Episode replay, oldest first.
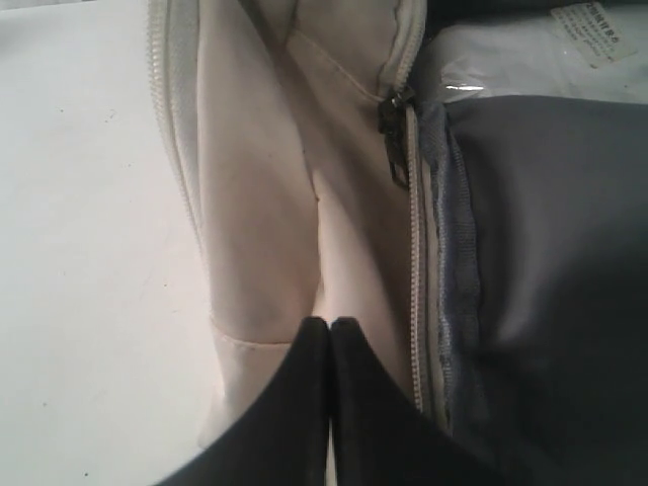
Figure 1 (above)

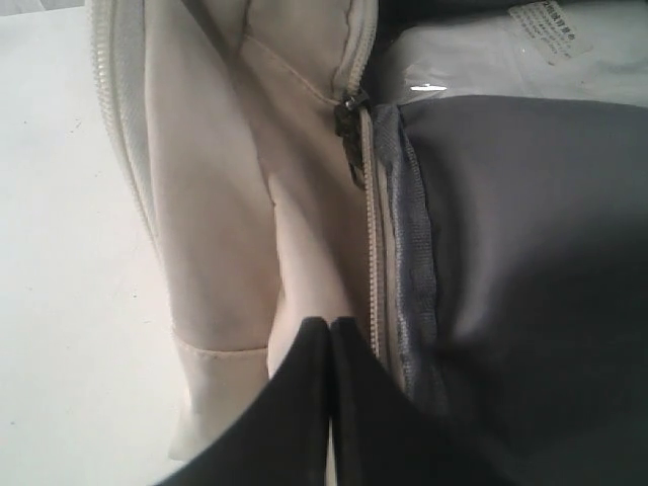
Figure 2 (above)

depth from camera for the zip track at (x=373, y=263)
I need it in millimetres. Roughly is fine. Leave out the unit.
138

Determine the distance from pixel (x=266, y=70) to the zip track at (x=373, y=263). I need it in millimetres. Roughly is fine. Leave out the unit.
73

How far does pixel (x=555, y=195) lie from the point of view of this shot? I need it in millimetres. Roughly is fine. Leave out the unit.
125

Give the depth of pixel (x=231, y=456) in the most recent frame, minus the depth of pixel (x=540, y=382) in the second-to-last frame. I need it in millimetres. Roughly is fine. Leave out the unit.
-62

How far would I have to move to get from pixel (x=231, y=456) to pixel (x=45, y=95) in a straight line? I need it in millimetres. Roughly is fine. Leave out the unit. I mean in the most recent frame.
532

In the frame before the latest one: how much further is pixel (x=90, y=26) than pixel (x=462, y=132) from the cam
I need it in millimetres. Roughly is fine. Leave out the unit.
468

